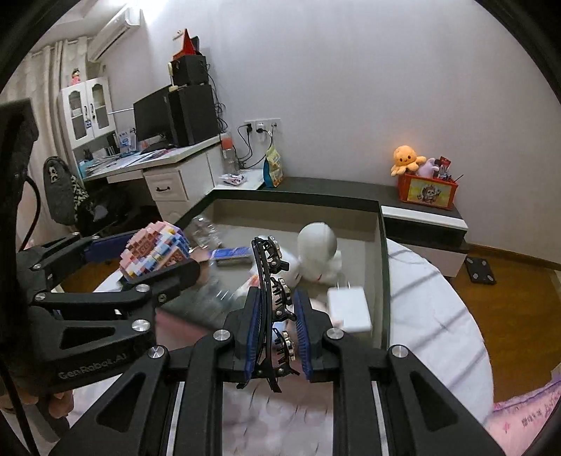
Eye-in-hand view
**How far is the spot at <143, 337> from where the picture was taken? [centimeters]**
about 6.9 cm

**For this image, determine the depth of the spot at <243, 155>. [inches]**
about 53.9 in

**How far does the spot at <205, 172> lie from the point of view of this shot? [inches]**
about 46.2 in

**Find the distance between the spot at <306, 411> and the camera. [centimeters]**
about 13.4 cm

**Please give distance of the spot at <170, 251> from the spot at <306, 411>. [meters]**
about 0.161 m

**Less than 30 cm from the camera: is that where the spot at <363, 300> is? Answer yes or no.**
yes

